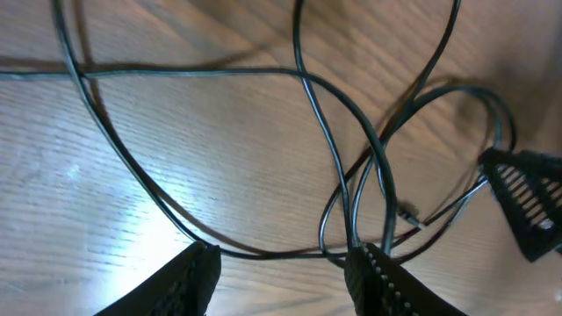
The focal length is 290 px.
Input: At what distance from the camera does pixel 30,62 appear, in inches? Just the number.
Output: 6
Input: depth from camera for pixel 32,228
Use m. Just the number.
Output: 0.18
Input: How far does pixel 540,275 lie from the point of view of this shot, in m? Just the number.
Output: 0.46
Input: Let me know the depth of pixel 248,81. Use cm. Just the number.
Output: 19
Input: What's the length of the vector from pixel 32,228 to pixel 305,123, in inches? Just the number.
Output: 8
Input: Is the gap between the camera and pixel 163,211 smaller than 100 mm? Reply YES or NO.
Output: NO
